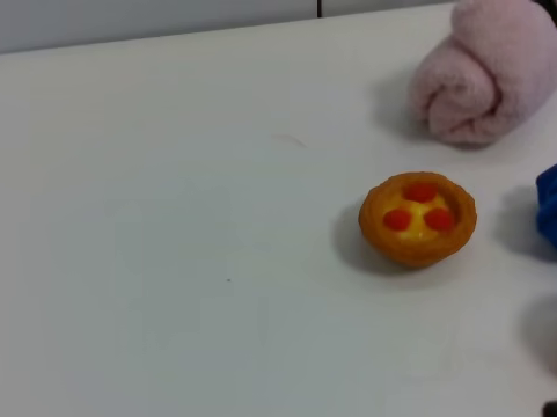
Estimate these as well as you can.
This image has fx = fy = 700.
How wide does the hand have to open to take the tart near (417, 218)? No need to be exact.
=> 72 mm
